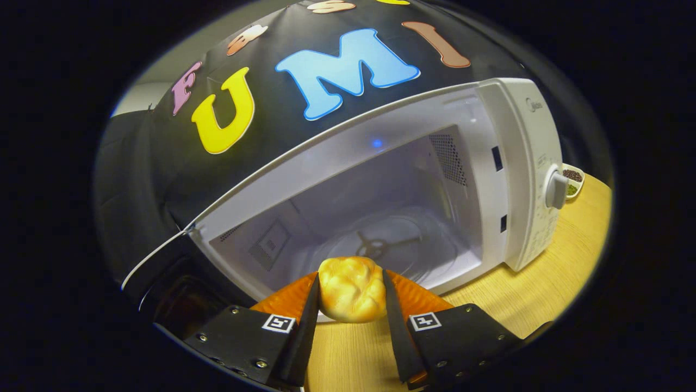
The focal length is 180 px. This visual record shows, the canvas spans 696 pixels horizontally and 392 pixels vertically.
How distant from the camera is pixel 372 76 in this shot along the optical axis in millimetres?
346

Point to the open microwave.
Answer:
(505,163)

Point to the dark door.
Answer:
(163, 271)

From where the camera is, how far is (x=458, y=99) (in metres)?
0.09

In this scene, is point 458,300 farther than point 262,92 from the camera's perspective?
No

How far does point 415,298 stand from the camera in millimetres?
89

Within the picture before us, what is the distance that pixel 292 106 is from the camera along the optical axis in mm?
389

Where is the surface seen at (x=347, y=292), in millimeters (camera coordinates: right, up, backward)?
(-3, -70, -109)

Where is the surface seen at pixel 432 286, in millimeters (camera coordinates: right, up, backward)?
(91, -109, -168)

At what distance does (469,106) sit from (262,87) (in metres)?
0.54

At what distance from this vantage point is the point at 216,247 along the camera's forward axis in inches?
5.38

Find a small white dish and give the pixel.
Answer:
(573, 182)

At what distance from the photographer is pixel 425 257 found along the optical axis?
0.21m

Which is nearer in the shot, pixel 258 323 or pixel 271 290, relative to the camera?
pixel 258 323

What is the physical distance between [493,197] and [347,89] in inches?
16.93

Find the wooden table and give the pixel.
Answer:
(566, 262)

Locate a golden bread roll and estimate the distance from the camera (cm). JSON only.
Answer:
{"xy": [352, 288], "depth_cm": 11.0}

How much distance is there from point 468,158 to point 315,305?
0.546 ft

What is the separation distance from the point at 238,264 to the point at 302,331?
143mm

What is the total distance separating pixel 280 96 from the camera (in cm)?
37.6

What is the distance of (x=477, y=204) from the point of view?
13.3cm

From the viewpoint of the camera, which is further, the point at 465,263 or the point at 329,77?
the point at 329,77
